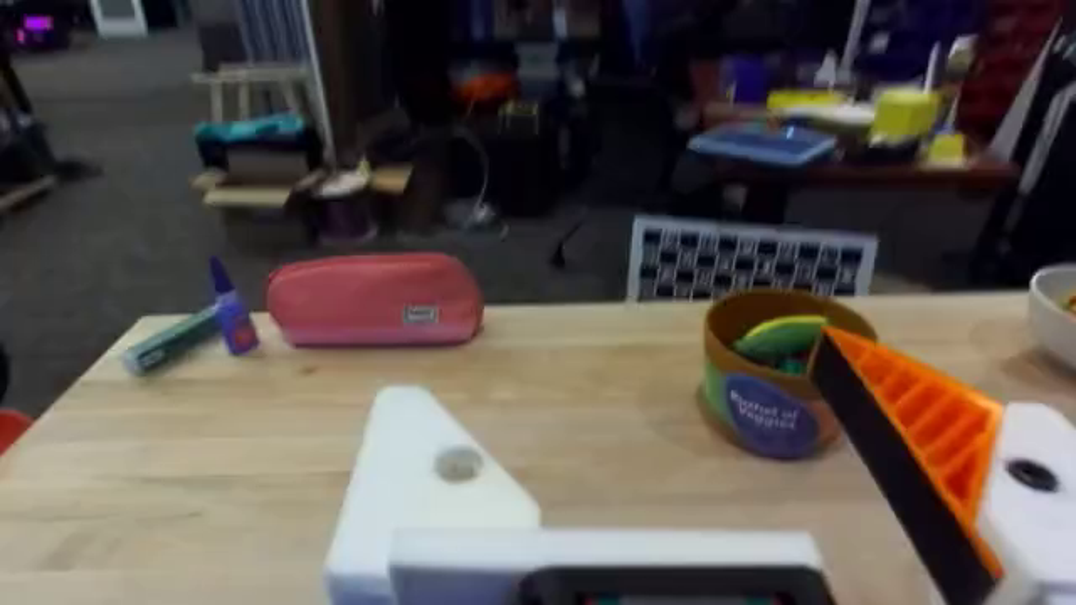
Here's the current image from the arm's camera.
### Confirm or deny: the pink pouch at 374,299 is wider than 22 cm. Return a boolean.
False

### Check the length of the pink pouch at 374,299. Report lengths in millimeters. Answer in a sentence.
The true length of the pink pouch at 374,299, not its pixel size, is 242 mm.

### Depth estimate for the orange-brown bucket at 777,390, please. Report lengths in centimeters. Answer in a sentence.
Along the camera's viewing axis, the orange-brown bucket at 777,390 is 47 cm out.

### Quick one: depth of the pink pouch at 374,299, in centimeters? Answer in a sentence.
The range from the camera to the pink pouch at 374,299 is 67 cm.

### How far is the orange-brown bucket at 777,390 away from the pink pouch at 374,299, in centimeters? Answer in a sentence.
The estimated distance from the pink pouch at 374,299 to the orange-brown bucket at 777,390 is 42 cm.

